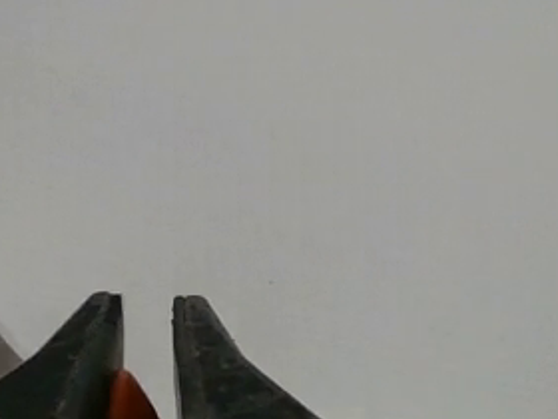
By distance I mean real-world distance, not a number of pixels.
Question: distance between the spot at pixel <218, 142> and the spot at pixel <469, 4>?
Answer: roughly 0.178 m

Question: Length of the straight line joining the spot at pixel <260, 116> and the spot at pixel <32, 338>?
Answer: 0.159 m or so.

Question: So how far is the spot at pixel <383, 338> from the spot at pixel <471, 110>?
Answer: 0.141 m or so.

